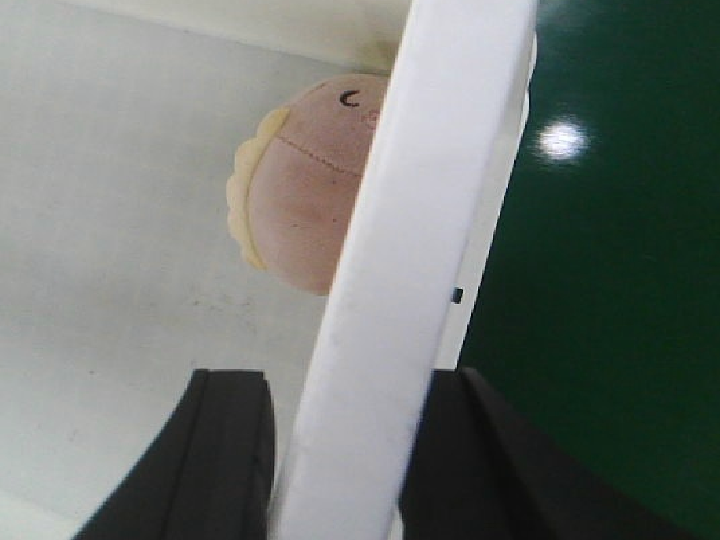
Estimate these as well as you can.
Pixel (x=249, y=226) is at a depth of 0.28 meters.
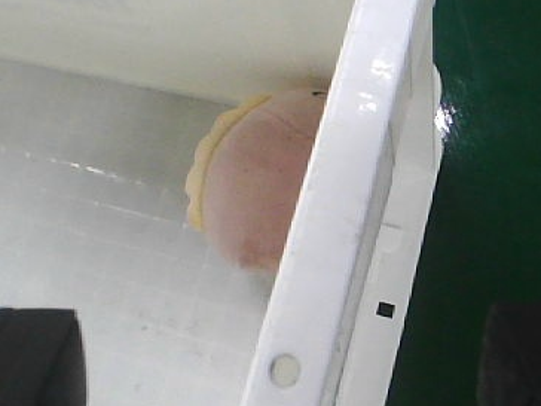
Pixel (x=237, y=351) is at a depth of 0.38 meters.
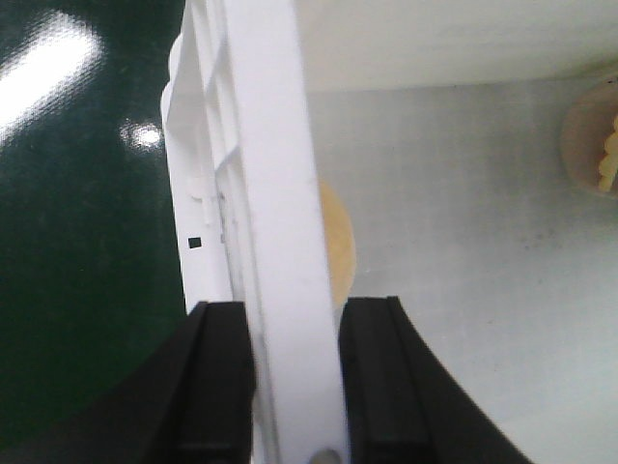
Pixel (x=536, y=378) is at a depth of 0.37 meters.
